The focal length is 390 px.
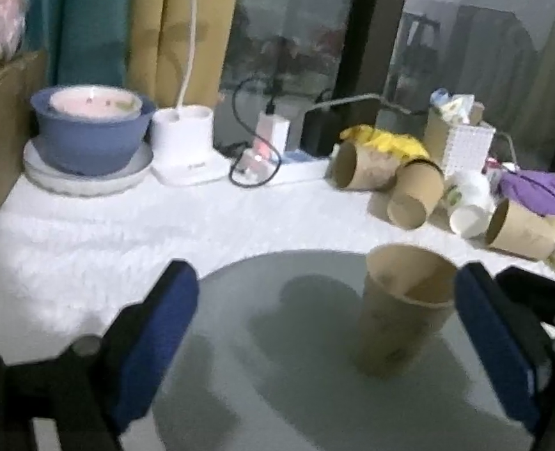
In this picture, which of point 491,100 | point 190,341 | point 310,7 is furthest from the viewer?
point 491,100

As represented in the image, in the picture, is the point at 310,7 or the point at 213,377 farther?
the point at 310,7

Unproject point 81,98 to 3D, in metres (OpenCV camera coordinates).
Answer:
(-0.270, -0.159, 0.463)

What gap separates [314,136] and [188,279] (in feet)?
1.632

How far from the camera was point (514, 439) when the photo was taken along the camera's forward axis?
0.712 ft

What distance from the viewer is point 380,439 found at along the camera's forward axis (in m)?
0.224

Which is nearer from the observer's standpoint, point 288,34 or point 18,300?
point 18,300

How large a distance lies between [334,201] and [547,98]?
3.103ft

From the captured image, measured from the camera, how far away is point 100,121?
0.382m

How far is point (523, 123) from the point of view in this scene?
98.8 centimetres

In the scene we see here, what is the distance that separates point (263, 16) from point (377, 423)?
2.052ft

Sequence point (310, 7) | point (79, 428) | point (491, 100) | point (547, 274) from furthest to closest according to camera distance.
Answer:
point (491, 100)
point (310, 7)
point (547, 274)
point (79, 428)

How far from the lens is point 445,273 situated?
0.270 metres

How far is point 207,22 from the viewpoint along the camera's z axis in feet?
1.518

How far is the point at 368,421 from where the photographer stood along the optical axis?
23.6 centimetres

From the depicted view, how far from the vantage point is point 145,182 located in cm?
48.3

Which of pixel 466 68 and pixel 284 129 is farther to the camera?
pixel 466 68

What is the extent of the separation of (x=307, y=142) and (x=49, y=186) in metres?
0.379

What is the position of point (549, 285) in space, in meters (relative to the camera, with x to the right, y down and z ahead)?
(0.108, 0.029, 0.130)

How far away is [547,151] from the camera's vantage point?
43.42 inches

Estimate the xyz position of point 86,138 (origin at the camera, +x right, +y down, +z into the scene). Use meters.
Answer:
(-0.213, -0.087, 0.389)

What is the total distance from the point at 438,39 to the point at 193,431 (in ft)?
2.736

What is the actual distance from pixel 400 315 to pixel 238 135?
1.796 feet
